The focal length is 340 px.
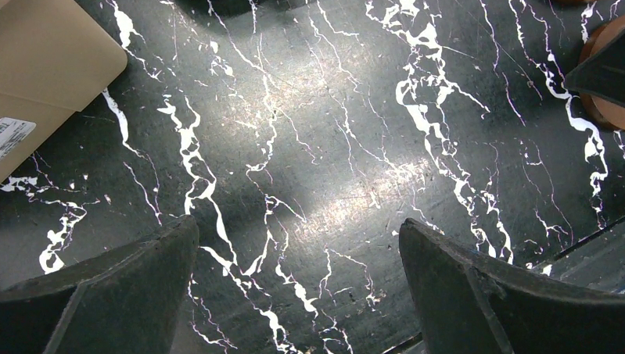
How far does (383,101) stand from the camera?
11.59 inches

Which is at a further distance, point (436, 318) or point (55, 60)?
point (55, 60)

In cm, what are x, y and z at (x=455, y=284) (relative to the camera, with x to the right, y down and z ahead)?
(4.1, 3.1, 9.6)

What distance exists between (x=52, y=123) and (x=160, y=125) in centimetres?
7.0

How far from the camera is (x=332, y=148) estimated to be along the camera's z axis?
289 mm

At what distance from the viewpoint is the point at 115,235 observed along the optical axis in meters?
0.263

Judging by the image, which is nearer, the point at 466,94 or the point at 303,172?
the point at 303,172

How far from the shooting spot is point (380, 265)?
0.991 ft

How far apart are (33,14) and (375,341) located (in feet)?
1.073

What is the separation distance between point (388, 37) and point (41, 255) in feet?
1.092

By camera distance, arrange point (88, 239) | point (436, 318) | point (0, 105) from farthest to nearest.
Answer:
point (88, 239), point (0, 105), point (436, 318)

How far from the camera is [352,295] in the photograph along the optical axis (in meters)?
0.299

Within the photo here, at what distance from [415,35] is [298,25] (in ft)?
0.336

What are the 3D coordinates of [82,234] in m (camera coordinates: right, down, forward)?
(-0.182, 0.046, 0.259)

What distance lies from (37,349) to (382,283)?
0.276m

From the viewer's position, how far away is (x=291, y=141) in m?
0.283

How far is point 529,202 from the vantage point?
32.4cm

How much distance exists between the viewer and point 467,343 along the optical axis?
0.089m

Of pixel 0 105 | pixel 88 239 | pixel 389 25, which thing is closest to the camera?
pixel 0 105

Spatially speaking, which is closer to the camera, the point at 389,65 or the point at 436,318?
the point at 436,318

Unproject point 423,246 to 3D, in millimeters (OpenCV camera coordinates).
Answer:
(39, 25, 120)

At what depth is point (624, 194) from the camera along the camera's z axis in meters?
0.341

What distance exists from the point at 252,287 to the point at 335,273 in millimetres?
72
